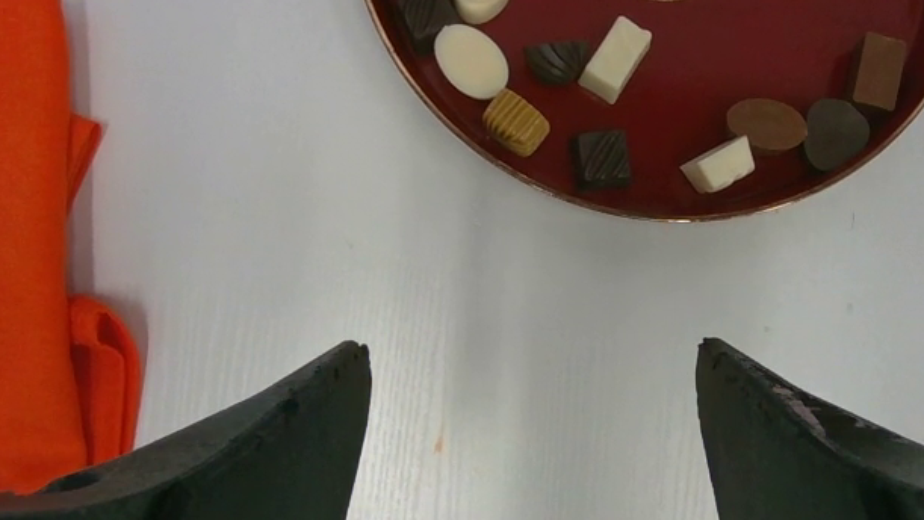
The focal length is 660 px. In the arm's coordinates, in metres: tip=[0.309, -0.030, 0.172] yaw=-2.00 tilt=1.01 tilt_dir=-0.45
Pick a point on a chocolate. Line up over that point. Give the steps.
Chocolate: at (554, 58)
Going straight down, the gripper lands at: (521, 353)
Error right in the image ≈ 0.015 m
Error up in the image ≈ 0.135 m
Image right, in the arm's axes = (cos(yaw), sin(yaw)) = (cos(-2.00), sin(-2.00)) = (-0.416, -0.909)
Image up, in the arm's axes = (-sin(yaw), cos(yaw)) = (0.909, -0.416)
Move = error right · image right + error up · image up = 0.015 · (-0.416, -0.909) + 0.135 · (0.909, -0.416) = (0.116, -0.070) m
New position = tip + move = (0.309, -0.030) + (0.116, -0.070) = (0.425, -0.100) m
Distance to move = √(0.116² + (-0.070)²) = 0.135 m
Lined up to begin with (within 0.02 m)? 0.135 ≥ 0.02, so no
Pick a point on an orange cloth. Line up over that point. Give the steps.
Orange cloth: at (14, 378)
Going straight down, the gripper lands at: (521, 353)
Error right in the image ≈ -0.217 m
Error up in the image ≈ -0.010 m
Image right, in the arm's axes = (cos(yaw), sin(yaw)) = (cos(-2.00), sin(-2.00)) = (-0.416, -0.909)
Image up, in the arm's axes = (-sin(yaw), cos(yaw)) = (0.909, -0.416)
Move = error right · image right + error up · image up = -0.217 · (-0.416, -0.909) + (-0.010) · (0.909, -0.416) = (0.081, 0.201) m
New position = tip + move = (0.309, -0.030) + (0.081, 0.201) = (0.390, 0.171) m
Distance to move = √(0.081² + 0.201²) = 0.217 m
Lined up to begin with (within 0.02 m)? 0.217 ≥ 0.02, so no
